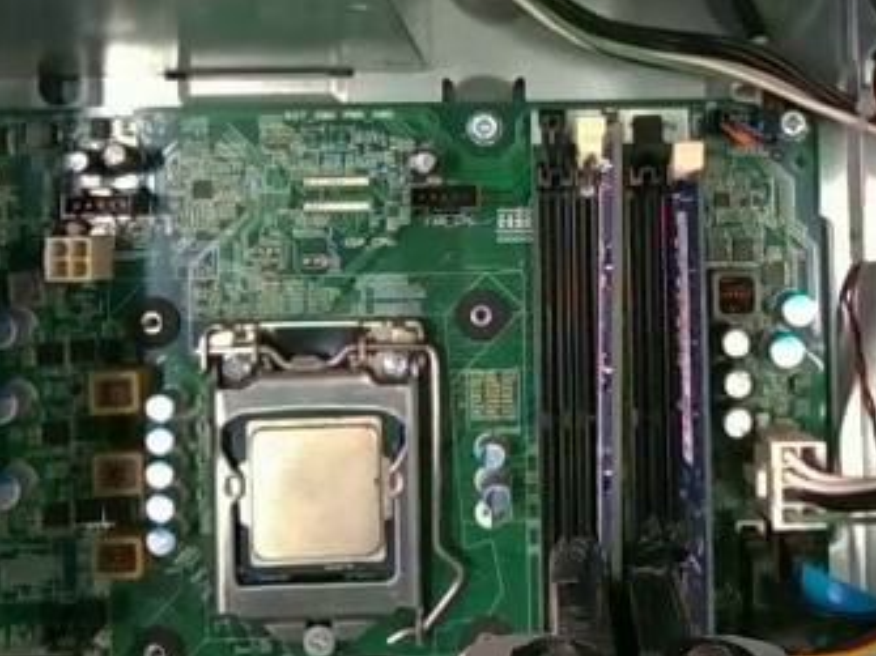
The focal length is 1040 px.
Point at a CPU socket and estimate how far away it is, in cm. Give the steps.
Position in the image: (320, 424)
Edges: (319, 326), (325, 621)
Size in pixels = √((325 - 319)² + (621 - 326)²) = 295 px
Actual size ≈ 6.6 cm
Distance from the camera = focal length · actual size / size in pixels = 1040 · 6.6 / 295 = 23.3 cm
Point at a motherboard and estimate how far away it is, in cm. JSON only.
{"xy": [192, 406], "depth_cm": 23.6}
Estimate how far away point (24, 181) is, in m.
0.237
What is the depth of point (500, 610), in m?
0.238
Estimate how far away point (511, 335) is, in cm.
24.1
